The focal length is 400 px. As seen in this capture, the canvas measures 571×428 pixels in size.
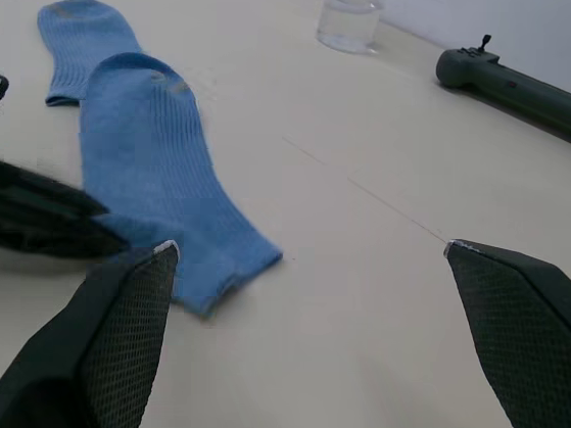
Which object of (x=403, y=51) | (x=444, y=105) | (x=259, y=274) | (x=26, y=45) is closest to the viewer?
(x=259, y=274)

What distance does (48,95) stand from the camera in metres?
0.279

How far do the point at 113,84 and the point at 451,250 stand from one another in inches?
11.01

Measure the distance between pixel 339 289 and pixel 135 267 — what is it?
145 mm

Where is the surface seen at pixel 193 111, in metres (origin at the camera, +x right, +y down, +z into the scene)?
(-0.067, -0.074, 0.288)

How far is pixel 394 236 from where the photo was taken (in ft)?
0.817

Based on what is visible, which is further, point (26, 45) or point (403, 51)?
point (403, 51)

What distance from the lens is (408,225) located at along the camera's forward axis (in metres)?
0.260

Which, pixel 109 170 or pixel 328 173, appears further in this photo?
pixel 328 173

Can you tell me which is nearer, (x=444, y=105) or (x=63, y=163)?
(x=63, y=163)

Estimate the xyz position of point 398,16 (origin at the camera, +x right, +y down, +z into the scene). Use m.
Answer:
(0.174, -0.304, 0.610)

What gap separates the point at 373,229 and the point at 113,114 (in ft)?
0.610

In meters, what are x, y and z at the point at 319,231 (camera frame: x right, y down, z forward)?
(0.020, 0.010, 0.236)

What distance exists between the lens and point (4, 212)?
0.165m

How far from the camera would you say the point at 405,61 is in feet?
1.660

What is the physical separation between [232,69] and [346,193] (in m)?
0.186

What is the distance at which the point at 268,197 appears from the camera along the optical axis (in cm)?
24.8

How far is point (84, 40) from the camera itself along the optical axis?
13.96 inches

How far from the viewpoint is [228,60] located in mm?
390

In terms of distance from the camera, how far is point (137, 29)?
1.325ft

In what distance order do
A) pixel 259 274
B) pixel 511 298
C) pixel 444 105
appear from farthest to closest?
pixel 444 105, pixel 259 274, pixel 511 298

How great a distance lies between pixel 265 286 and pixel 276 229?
4.2cm

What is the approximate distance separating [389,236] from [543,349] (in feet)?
0.602
